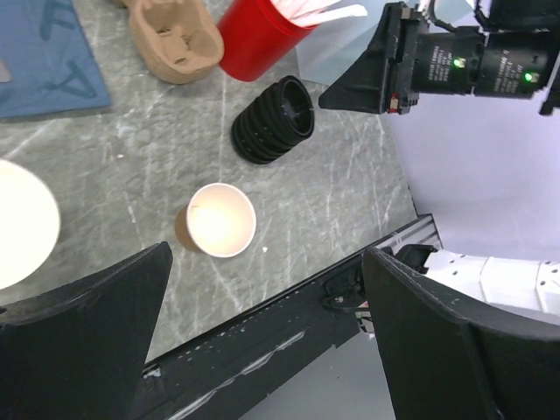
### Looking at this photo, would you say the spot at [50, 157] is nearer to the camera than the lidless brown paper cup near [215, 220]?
yes

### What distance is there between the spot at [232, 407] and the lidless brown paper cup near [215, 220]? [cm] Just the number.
25.5

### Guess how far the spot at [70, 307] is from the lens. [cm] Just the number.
8.1

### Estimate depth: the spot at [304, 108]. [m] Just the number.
0.510

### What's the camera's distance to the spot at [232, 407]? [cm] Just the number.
46.1

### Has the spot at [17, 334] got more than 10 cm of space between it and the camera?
no

